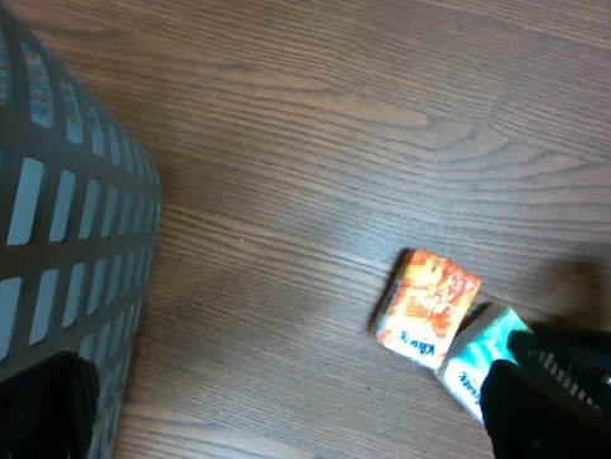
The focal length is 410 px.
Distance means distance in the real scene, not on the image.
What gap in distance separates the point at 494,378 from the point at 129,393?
0.317 m

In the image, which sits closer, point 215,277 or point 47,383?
point 47,383

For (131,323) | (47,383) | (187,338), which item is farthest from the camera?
(187,338)

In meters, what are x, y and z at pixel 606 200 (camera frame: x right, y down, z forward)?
(0.240, -0.023, 0.339)

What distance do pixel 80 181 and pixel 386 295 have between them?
0.243 m

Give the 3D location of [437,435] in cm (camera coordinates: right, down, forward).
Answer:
(10.5, 16.5, 33.4)

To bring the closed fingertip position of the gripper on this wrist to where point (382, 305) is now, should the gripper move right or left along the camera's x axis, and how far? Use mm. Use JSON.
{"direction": "right", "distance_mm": 64}

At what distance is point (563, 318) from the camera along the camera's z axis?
1.104 ft

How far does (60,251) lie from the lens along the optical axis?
0.486 feet

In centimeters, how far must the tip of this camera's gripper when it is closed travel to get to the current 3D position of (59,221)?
10.3

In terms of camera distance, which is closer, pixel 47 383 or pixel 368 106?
pixel 47 383

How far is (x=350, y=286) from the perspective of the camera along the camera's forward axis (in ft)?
1.092

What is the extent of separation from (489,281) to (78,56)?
38.0cm

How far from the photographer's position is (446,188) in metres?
0.335

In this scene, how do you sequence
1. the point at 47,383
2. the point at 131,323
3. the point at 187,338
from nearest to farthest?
the point at 47,383, the point at 131,323, the point at 187,338

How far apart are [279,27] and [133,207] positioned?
193 mm

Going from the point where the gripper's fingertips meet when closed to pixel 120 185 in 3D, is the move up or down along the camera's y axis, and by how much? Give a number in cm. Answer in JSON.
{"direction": "up", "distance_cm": 5.7}

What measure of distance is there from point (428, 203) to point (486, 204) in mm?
47

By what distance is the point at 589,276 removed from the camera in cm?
33.8

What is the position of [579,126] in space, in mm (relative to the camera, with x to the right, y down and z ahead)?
(219, -82, 339)

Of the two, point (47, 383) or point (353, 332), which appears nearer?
point (47, 383)

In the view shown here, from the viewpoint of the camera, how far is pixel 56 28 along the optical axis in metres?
0.329

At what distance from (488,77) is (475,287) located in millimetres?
169

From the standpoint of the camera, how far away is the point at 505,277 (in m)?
0.336

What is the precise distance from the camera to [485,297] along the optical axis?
335 mm

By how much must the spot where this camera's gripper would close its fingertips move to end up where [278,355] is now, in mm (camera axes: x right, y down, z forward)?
(-17, 67, 237)

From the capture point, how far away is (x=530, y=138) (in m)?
0.338
